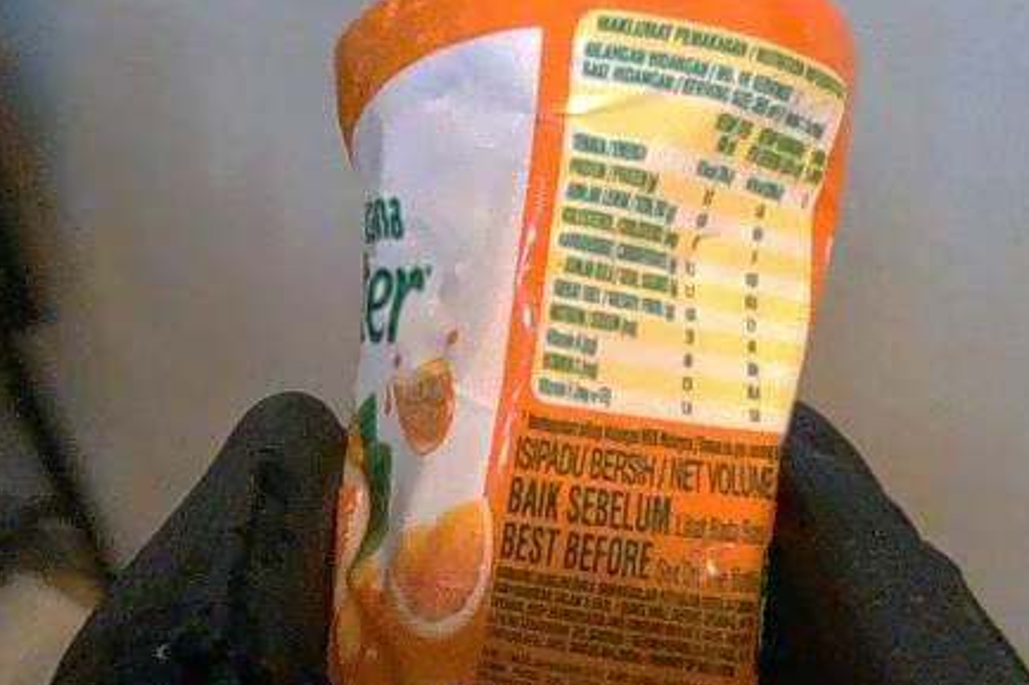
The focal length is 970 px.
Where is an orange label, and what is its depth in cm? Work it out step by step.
Pixel: (596, 129)
Edges: (352, 430), (778, 449)
Size in pixels = √((778 - 352)² + (449 - 430)²) = 426 px
Real size ≈ 3.3 cm
Distance = focal length · real size / size in pixels = 970 · 3.3 / 426 = 7.5 cm
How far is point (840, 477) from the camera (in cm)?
7.4
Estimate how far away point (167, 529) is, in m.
0.074
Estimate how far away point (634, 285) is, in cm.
6.9
